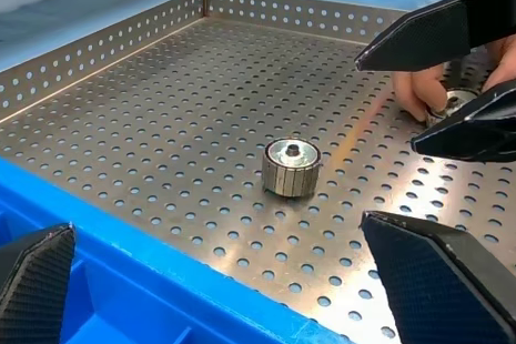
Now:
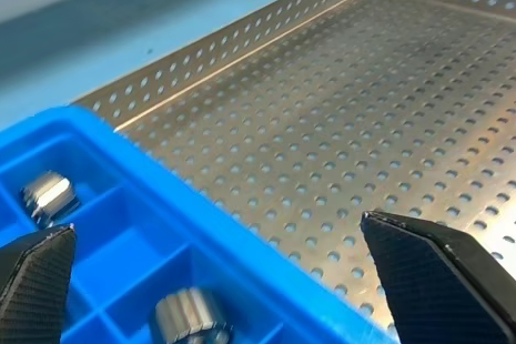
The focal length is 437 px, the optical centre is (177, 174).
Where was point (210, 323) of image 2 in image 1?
hidden
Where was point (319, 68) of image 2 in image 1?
[158, 78]
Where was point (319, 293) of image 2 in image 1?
[104, 220]
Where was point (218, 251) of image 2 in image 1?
[22, 206]
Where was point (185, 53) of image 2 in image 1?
[28, 69]
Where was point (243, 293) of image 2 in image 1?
hidden
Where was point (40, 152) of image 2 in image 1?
out of view
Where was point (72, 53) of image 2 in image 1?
out of view
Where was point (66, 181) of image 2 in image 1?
out of view
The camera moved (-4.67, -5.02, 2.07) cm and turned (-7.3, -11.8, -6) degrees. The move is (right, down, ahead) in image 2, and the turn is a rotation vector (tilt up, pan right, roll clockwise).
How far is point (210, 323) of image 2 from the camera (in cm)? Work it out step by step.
Match in image 1: hidden, so can't triangulate
Depth ≈ 18.0 cm
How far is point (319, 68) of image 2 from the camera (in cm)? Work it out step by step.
Match in image 1: (158, 78)
Lens distortion: small
Corrected for the turn = (158, 78) rotated by (7.3, 11.8, 6) degrees = (263, 19)
Parallax in x = 263 − 319 = -56 px
Pixels from centre = 263 − 177 = 86 px
Depth = (focal length × move right − pixels from centre × move ahead) ÷ parallax = (437 × (-4.67) − 86 × 2.07) ÷ (-56) = (-2040.79 − 178.02) ÷ (-56) = -2218.81 ÷ (-56) = 39.6 cm
